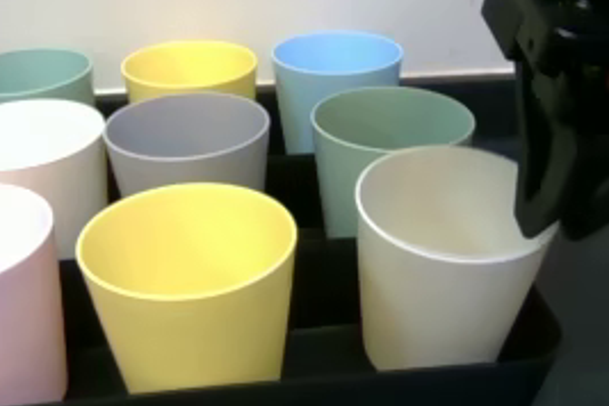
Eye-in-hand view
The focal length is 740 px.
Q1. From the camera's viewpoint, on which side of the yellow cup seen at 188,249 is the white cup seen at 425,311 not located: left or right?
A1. left

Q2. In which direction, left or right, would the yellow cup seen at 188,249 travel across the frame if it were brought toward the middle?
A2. right

